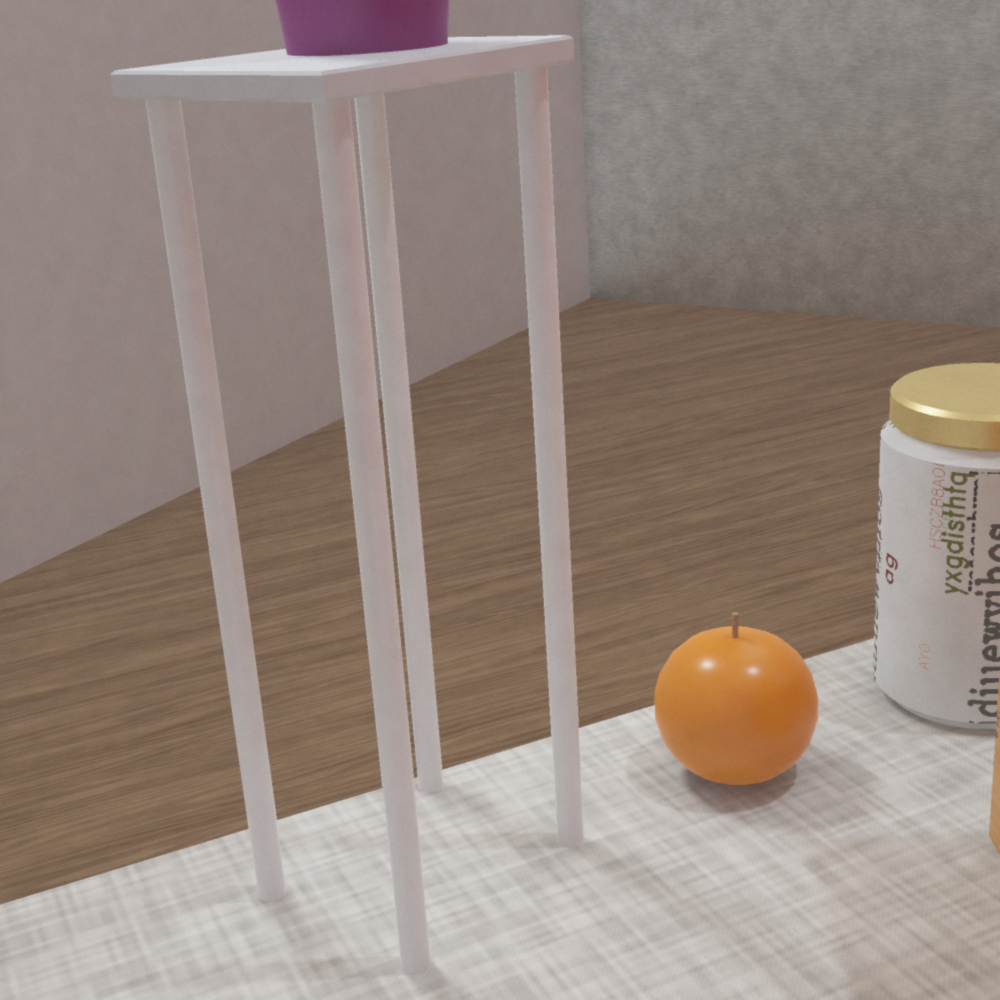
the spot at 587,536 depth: 2.7m.
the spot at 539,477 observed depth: 0.5m.
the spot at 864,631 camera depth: 2.3m.
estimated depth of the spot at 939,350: 3.7m.
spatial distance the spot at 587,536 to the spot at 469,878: 2.2m.
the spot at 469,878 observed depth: 0.5m.
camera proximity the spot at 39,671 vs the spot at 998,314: The spot at 39,671.
